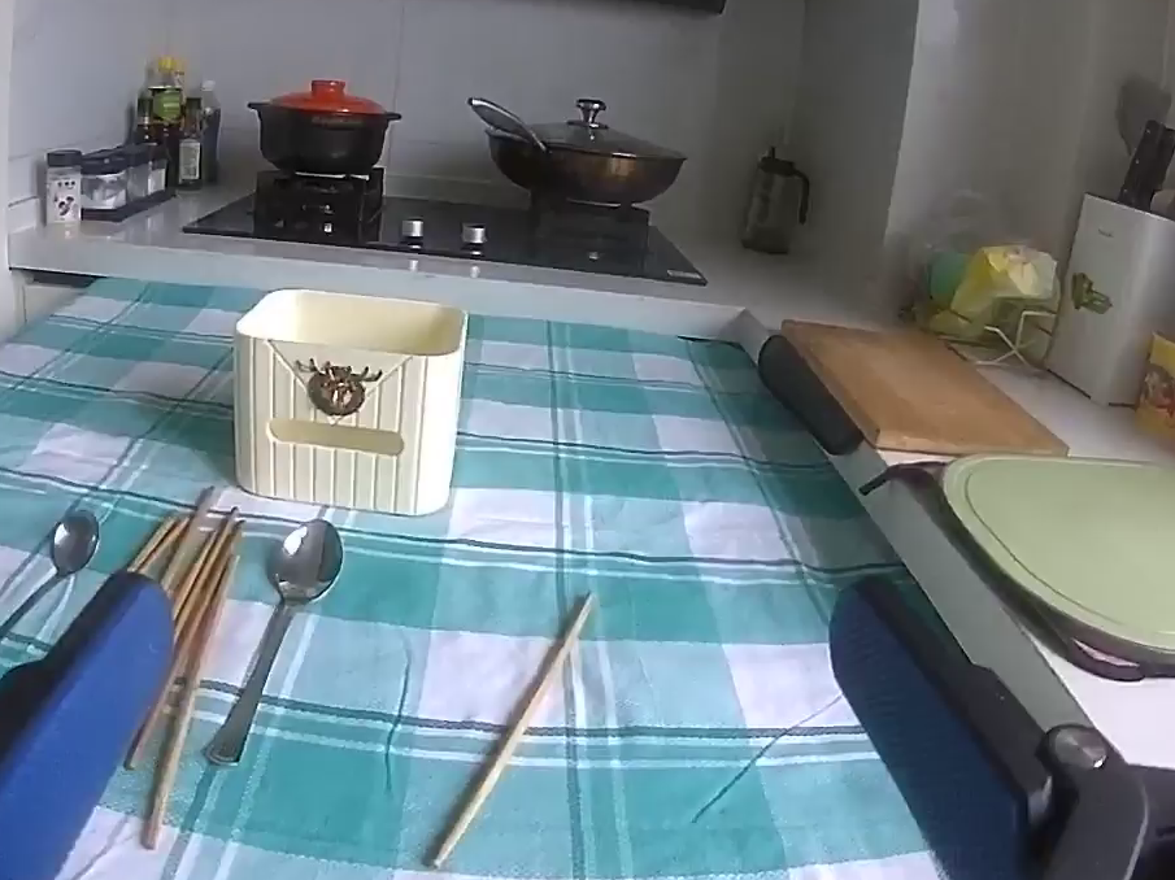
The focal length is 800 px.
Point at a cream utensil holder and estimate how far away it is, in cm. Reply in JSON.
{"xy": [349, 387], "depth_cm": 53.5}
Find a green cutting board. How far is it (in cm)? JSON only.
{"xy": [1143, 557], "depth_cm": 42.5}
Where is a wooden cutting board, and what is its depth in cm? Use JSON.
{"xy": [897, 382], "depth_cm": 71.9}
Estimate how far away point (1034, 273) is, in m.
0.833
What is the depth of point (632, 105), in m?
1.490
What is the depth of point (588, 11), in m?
1.434
